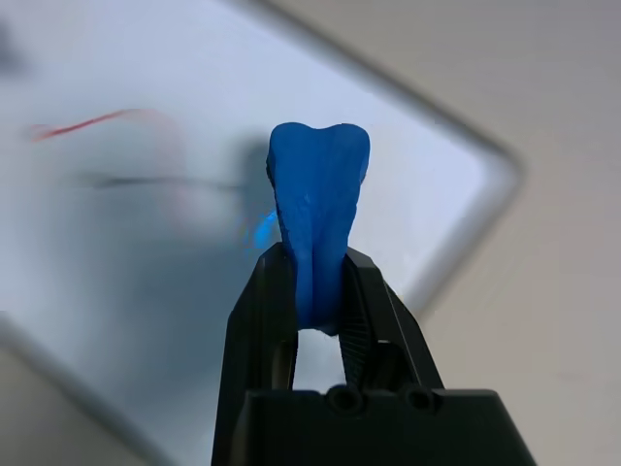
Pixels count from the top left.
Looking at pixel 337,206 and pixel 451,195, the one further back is pixel 451,195.
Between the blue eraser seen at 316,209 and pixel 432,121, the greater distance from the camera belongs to pixel 432,121.
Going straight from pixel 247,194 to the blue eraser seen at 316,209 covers 98 mm.
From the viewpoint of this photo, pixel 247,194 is 209 mm away.
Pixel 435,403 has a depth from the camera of 66 mm.
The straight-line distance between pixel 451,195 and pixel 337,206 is 114 mm.
